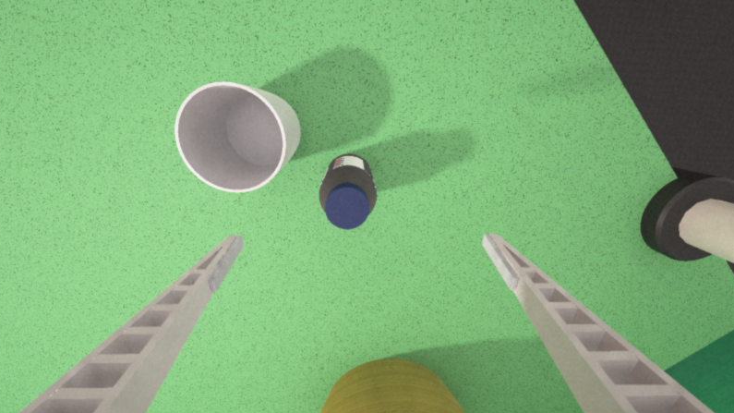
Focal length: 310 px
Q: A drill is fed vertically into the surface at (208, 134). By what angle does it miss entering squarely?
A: 88°
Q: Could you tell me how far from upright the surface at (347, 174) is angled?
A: 26°
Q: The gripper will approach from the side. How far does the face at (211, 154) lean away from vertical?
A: 2°
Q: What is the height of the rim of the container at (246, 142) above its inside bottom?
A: 7.4 centimetres
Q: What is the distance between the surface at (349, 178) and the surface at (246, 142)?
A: 11.9 centimetres
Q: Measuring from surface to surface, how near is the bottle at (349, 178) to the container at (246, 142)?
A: 3.0 centimetres
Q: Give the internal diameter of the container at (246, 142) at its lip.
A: 6.9 centimetres
